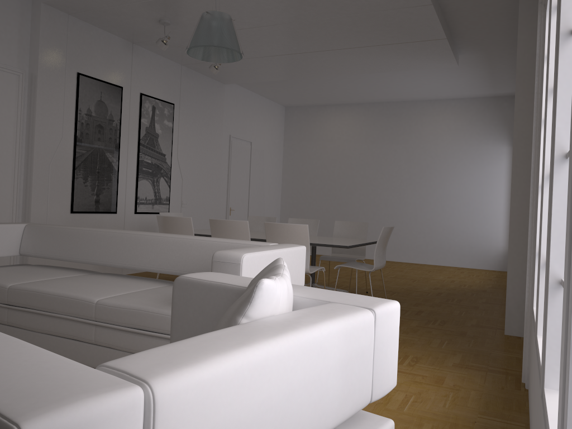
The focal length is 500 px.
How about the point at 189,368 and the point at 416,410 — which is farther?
the point at 416,410

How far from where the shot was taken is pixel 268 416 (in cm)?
91

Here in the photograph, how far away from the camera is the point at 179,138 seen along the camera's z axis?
26.7 feet

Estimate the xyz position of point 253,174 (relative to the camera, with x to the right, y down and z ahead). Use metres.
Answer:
(-0.71, -0.65, 10.74)

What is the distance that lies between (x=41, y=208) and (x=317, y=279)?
358 cm

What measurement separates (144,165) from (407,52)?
4138 millimetres

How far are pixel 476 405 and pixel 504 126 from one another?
8.26m

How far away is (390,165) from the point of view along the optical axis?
428 inches

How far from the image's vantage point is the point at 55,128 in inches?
235

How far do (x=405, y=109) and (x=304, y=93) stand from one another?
2.25 meters

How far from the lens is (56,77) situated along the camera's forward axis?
5.96 m

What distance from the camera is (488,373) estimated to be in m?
3.43

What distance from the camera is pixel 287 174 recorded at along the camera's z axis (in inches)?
471

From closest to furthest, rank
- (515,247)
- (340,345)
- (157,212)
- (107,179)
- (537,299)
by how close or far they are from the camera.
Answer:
(340,345) → (537,299) → (515,247) → (107,179) → (157,212)

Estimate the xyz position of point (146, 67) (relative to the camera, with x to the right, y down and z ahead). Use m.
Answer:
(-2.07, -2.03, 7.37)

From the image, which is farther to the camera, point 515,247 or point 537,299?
point 515,247

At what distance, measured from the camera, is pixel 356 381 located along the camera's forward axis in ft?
3.93

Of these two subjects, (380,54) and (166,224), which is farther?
(380,54)

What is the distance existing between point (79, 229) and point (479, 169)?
844cm

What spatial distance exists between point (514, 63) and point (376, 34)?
114 inches

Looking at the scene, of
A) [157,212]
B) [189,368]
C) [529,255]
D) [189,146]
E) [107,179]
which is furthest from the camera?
[189,146]

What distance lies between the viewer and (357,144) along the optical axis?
11226mm

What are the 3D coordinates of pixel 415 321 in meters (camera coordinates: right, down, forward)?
(1.30, 1.17, 4.96)
